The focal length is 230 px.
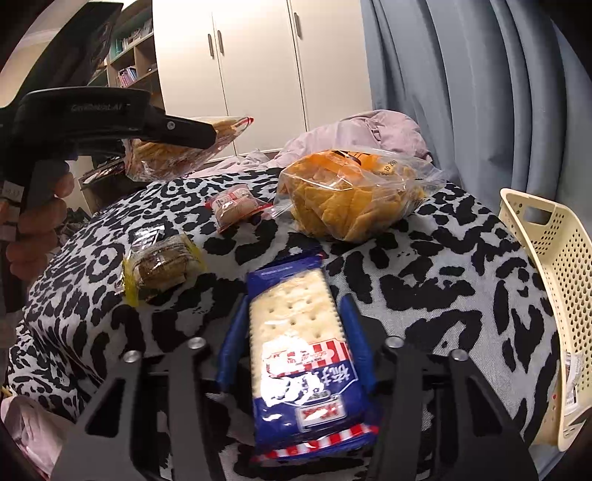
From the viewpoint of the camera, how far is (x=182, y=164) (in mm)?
140

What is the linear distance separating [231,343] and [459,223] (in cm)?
21.9

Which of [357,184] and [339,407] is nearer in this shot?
[339,407]

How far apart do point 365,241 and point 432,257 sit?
0.05m

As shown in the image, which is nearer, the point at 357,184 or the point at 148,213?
the point at 357,184

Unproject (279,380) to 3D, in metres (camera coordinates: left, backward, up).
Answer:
(0.006, -0.076, -0.054)

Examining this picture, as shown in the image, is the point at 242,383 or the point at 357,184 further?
the point at 357,184

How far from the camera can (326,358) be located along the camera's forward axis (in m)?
0.08

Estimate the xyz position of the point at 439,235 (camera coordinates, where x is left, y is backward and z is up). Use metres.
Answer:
(-0.127, -0.169, 0.006)

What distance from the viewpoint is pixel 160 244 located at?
16.2 cm

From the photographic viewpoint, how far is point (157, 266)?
144 millimetres

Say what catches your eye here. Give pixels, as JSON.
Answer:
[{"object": "cream perforated plastic basket", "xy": [555, 281]}]

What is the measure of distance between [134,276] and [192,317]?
2.38 inches

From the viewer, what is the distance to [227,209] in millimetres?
217

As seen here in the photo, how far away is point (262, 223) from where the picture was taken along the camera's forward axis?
0.22 m

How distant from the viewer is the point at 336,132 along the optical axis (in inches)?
30.64

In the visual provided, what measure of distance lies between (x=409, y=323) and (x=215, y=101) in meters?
1.44

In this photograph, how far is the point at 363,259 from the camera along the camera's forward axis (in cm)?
15.6
